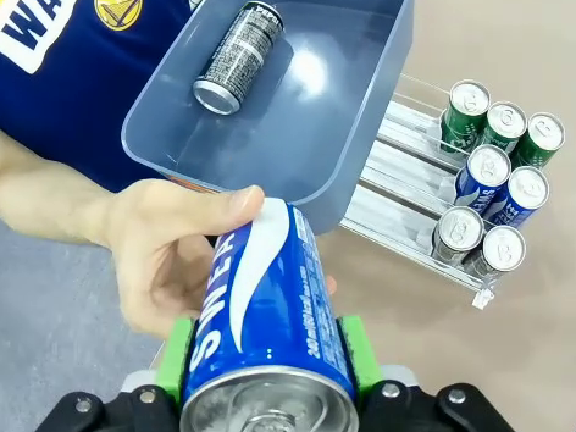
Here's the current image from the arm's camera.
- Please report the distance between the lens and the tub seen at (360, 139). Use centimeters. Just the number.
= 35.5
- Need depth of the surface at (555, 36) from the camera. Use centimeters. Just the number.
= 64.6
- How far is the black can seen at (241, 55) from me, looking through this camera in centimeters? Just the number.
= 44.6
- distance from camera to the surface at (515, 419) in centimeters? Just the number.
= 50.3
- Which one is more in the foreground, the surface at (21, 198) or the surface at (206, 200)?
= surface at (206, 200)
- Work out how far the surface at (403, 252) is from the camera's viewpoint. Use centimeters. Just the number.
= 59.0
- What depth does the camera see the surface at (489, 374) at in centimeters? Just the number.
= 52.9
